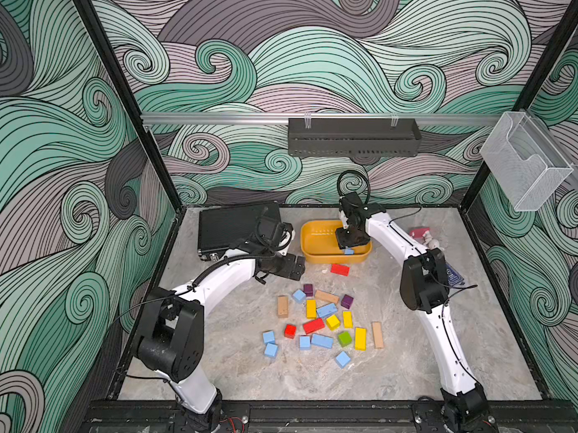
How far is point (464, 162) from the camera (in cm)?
112.7
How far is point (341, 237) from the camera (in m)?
1.018
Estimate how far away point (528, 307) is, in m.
0.933
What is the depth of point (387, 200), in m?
1.262
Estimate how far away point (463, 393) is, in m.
0.652
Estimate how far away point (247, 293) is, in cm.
98.7
